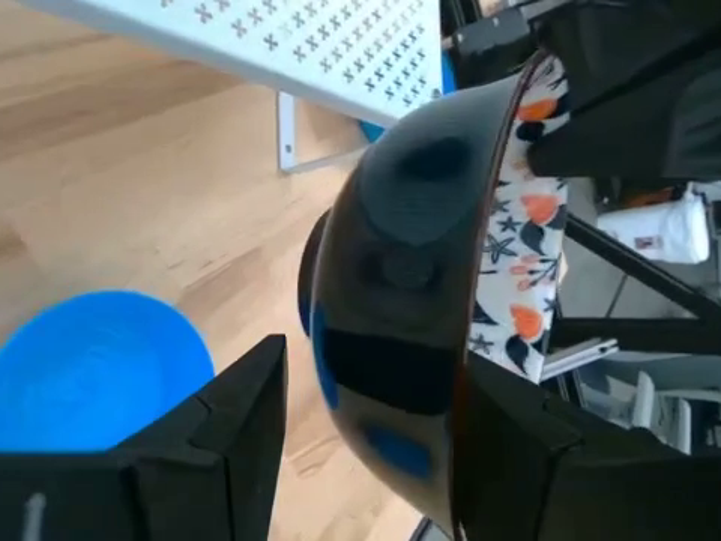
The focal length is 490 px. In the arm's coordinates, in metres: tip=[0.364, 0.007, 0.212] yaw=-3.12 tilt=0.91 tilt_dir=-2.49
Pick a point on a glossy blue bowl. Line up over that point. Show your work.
Glossy blue bowl: at (90, 373)
Where the gripper would land: (44, 349)
Error right in the picture: about 0.026 m
Error up in the picture: about -0.014 m
Picture right, in the arm's axes = (cos(yaw), sin(yaw)) = (cos(-3.12), sin(-3.12)) = (-1.000, -0.022)
Picture up, in the arm's axes = (-sin(yaw), cos(yaw)) = (0.022, -1.000)
Move = error right * picture right + error up * picture up = 0.026 * (-1.000, -0.022) + (-0.014) * (0.022, -1.000) = (-0.026, 0.013) m
Target = tip + move = (0.364, 0.007) + (-0.026, 0.013) = (0.338, 0.020) m
Distance to move = sqrt((-0.026)^2 + 0.013^2) = 0.029 m
Already lined up (within 0.02 m)? 0.029 >= 0.02, so no
